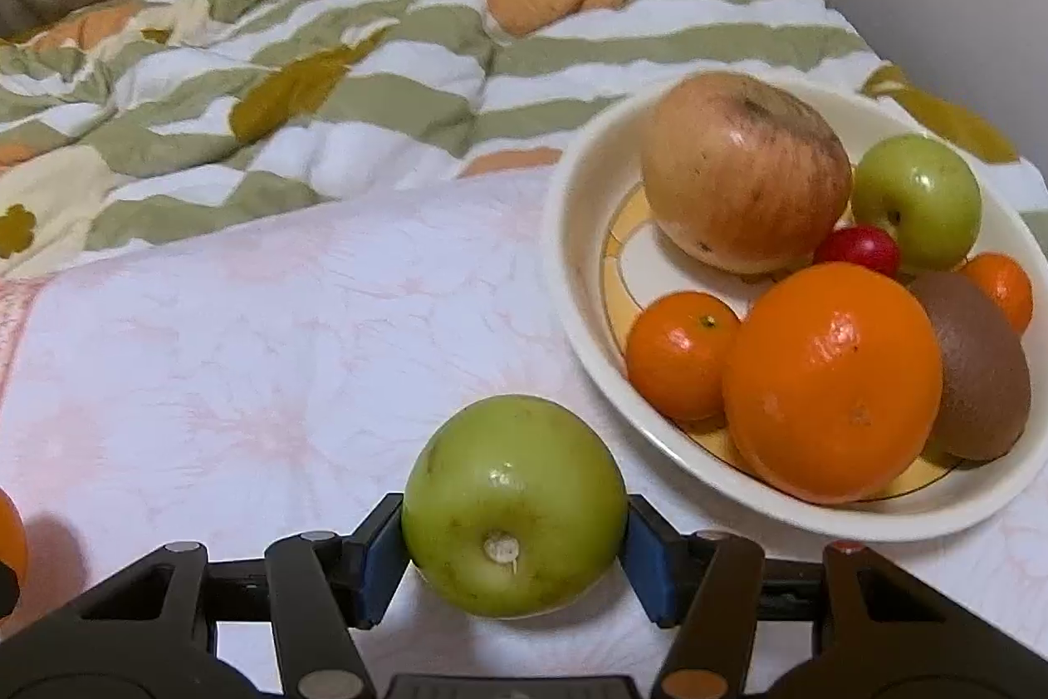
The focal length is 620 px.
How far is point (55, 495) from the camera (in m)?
0.192
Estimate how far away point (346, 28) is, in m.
0.683
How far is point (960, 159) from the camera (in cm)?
17.9
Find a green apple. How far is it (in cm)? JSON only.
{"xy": [512, 518], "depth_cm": 11.5}
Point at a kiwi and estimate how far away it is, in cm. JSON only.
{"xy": [988, 383], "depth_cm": 14.4}
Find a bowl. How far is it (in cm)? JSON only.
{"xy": [609, 263], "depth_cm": 21.9}
